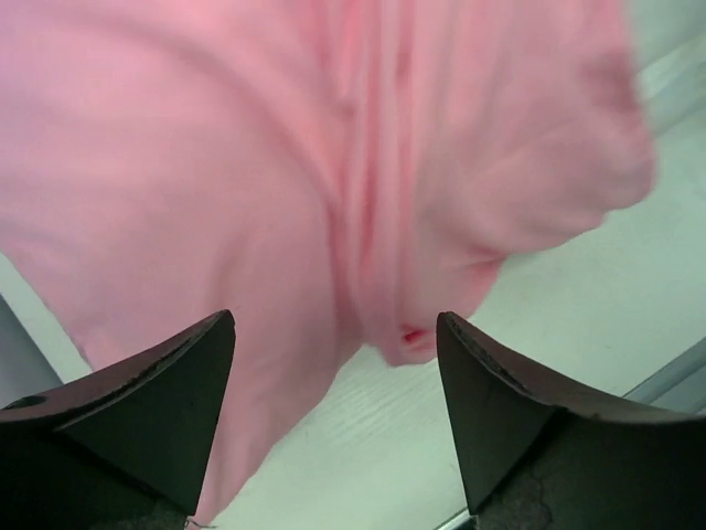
<question>in the picture how much farther away the surface at 94,489 is than the surface at 660,462
Options: 4.9 cm | 0.5 cm | 1.0 cm | 2.3 cm</question>
<answer>2.3 cm</answer>
<question>Measure the surface at 322,480 to the surface at 94,489, straight line.
Options: 7.9 cm | 16.0 cm | 32.1 cm</question>
<answer>32.1 cm</answer>
<question>The surface at 322,480 — depth?
Options: 63.5 cm | 20.2 cm | 35.8 cm</question>
<answer>35.8 cm</answer>
<question>Looking at this photo, what's the depth of the surface at 332,458?
Options: 35.8 cm | 25.2 cm</question>
<answer>35.8 cm</answer>
